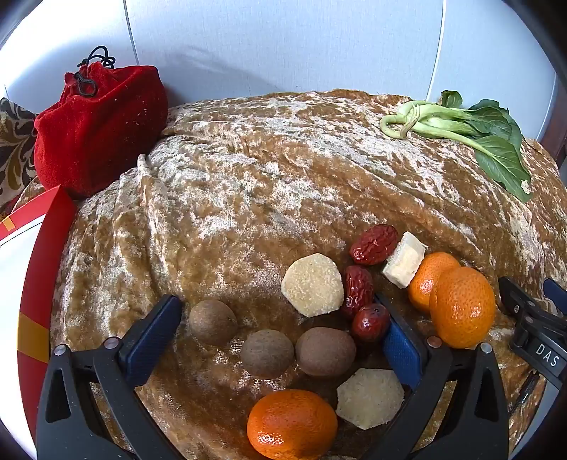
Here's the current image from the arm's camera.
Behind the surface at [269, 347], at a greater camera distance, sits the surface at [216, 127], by 3.0 inches.
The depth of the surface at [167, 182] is 5.4 inches.
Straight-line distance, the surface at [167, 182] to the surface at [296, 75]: 7.7 inches.
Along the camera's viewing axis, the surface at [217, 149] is 6.2 inches out.
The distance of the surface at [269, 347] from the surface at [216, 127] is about 6.1 inches.
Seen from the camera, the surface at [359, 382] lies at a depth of 2.7 inches.
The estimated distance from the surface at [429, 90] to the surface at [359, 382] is 13.3 inches.
